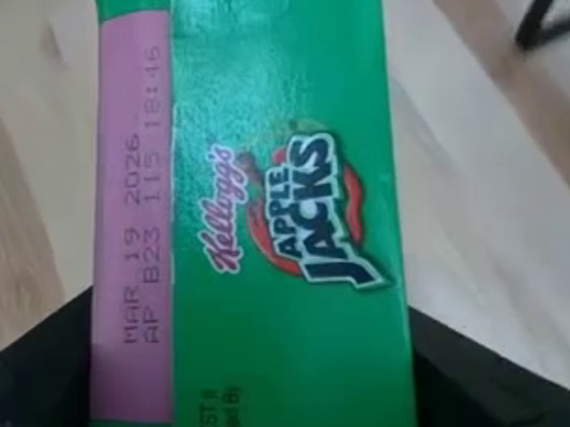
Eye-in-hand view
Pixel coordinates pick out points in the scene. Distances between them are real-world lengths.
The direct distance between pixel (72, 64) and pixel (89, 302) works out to 33.1 centimeters.
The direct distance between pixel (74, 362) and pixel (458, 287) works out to 27.4 centimeters.
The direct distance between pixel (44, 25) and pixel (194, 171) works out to 36.8 centimeters.
